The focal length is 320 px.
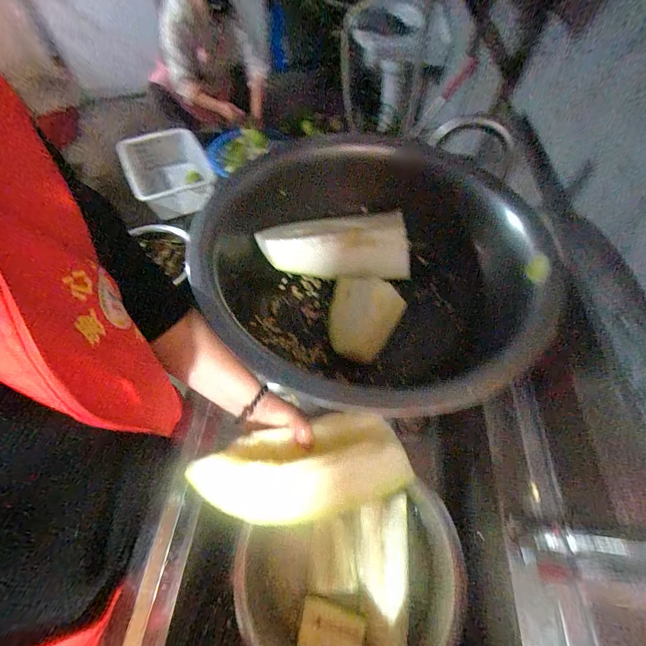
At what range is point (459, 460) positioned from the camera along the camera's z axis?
21.12 inches

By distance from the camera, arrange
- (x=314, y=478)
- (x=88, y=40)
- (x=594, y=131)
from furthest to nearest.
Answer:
(x=594, y=131)
(x=88, y=40)
(x=314, y=478)

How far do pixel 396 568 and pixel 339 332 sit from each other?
413 mm

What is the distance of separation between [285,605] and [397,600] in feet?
0.601

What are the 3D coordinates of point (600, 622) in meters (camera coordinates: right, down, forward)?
(0.326, 0.352, 0.378)

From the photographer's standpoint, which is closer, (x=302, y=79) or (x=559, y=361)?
(x=302, y=79)

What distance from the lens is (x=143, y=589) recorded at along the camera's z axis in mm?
391

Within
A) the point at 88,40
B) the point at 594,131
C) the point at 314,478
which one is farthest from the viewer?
the point at 594,131

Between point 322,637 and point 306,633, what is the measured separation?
0.027m

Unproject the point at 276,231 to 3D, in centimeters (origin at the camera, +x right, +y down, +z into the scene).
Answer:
(-8.0, -15.6, 55.1)

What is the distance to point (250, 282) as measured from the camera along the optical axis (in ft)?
1.836

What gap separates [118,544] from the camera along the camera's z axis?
304 millimetres

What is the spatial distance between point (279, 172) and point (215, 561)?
65.5cm

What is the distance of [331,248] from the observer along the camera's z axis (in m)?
0.545

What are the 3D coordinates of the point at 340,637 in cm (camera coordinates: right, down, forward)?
(2.7, 49.1, 50.2)

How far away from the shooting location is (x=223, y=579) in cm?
52.0

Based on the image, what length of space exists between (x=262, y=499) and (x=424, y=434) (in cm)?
32.1

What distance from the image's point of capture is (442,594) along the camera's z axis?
514 millimetres

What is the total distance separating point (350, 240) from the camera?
549mm

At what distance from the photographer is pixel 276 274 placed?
0.591 m

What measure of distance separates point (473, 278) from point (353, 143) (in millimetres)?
322

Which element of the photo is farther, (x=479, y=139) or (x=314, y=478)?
(x=479, y=139)

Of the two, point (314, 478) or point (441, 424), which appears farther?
point (441, 424)
